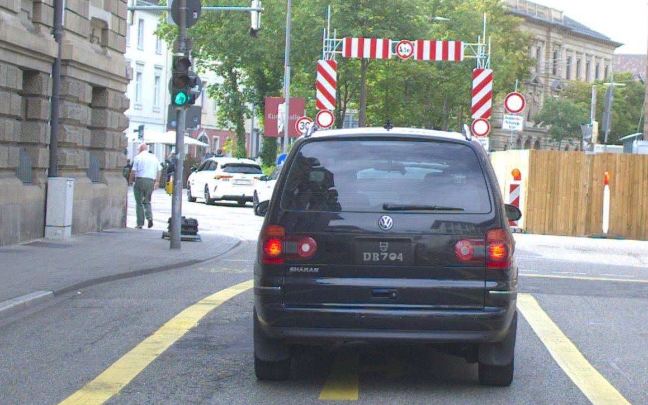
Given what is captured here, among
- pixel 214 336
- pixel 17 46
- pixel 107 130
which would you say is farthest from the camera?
pixel 107 130

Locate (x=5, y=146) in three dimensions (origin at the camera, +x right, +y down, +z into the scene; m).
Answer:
(-4.59, -0.80, 27.76)

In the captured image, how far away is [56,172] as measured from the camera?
102ft

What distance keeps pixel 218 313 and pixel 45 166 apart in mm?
12577

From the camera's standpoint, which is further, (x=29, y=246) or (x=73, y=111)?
(x=73, y=111)

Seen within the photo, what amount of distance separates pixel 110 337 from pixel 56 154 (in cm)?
1539

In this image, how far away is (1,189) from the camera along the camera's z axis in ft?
87.7

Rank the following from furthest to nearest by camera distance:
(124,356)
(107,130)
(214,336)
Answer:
(107,130) > (214,336) > (124,356)

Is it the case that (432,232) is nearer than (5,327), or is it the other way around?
(432,232)

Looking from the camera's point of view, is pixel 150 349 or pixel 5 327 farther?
pixel 5 327

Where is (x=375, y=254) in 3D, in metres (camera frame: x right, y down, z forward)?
(0.33, 0.32, 11.99)

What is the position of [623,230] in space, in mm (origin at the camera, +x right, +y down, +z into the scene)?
(6909, 641, 44113)

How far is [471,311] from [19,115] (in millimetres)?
17173

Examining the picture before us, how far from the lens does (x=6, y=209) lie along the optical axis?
88.4ft

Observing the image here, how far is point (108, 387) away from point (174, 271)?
12913mm

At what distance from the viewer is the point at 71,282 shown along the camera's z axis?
2157 cm

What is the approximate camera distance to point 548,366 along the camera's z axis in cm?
1451

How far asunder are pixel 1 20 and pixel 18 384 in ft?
46.0

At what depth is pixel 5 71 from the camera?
27.7m

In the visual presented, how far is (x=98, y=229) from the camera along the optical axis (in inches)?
1326

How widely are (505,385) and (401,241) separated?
4.21 ft

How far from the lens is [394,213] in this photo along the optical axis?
39.4ft

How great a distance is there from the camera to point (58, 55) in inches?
1206
